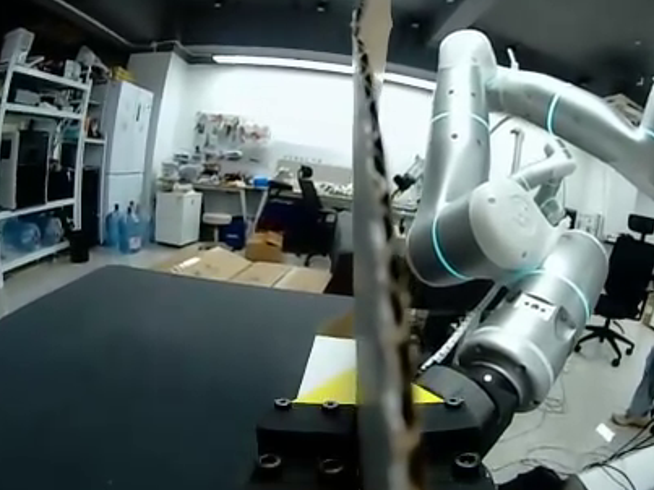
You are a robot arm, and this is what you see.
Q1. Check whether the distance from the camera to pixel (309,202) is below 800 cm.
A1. Yes.

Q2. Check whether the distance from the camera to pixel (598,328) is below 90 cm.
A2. No.

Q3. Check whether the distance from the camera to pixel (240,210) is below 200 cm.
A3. No.

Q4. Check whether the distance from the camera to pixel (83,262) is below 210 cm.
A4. No.

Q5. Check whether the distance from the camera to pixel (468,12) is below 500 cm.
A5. Yes.

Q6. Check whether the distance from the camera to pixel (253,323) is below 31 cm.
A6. No.

